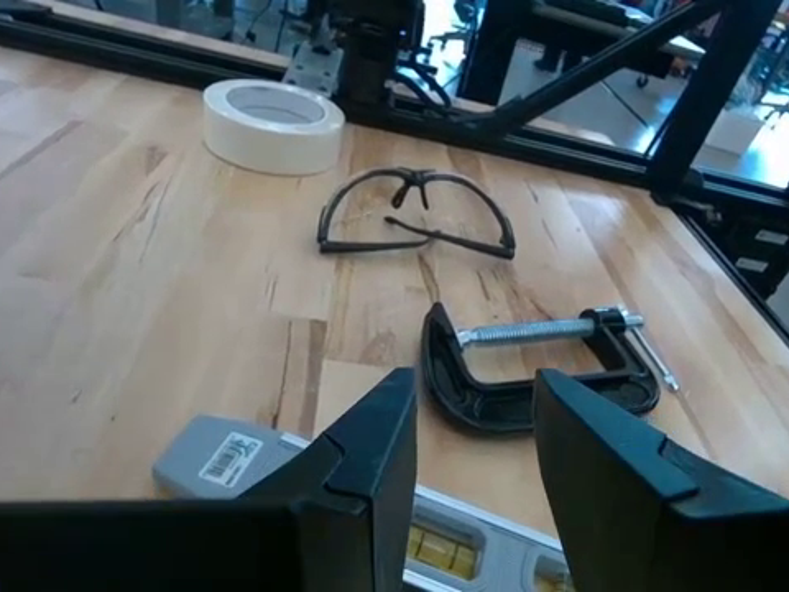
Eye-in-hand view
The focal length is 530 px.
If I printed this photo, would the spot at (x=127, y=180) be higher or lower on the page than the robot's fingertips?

higher

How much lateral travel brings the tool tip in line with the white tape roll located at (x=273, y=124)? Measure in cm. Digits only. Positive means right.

-14.3

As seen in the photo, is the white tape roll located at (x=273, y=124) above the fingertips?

yes

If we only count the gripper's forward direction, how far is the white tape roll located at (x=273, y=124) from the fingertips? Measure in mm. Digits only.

345

